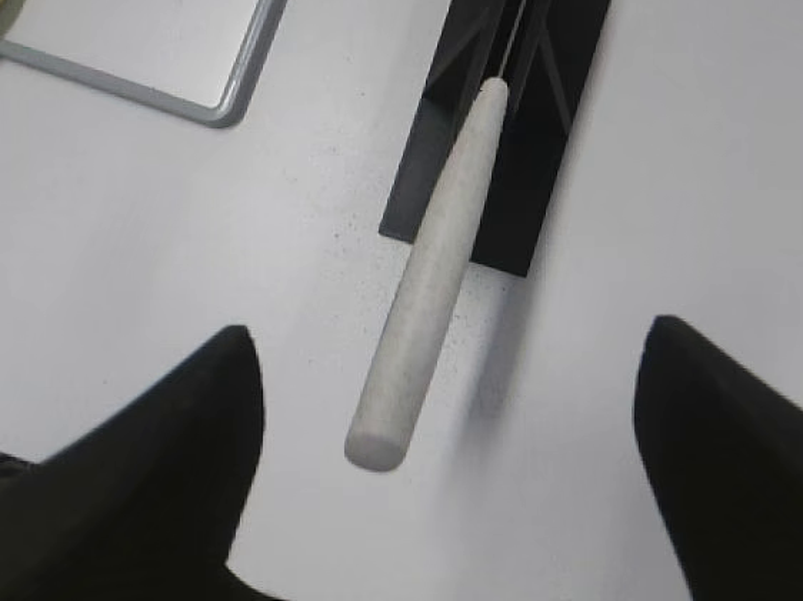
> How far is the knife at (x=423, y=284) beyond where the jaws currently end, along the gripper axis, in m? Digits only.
0.084
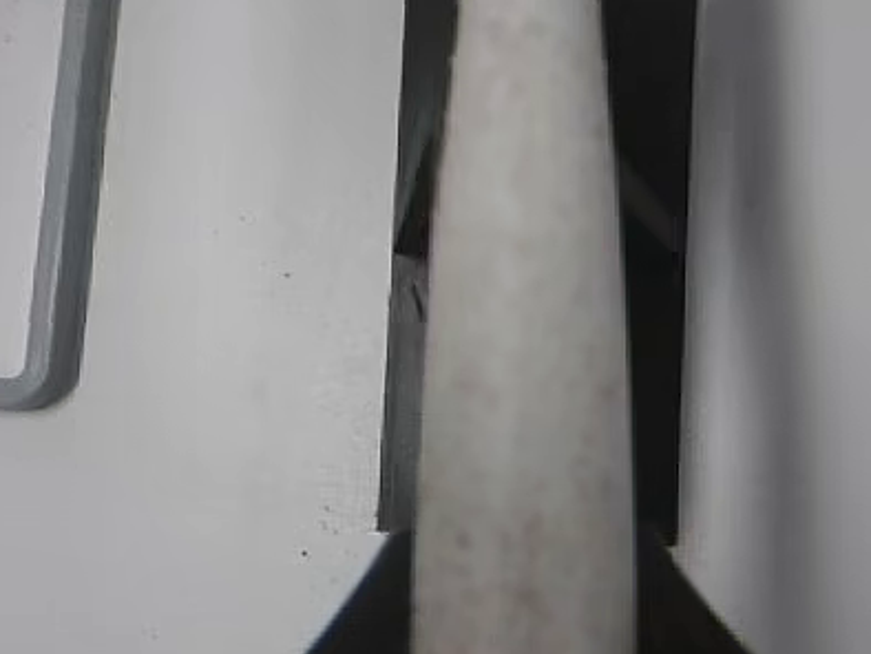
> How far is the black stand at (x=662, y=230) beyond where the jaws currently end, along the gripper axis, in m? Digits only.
0.146
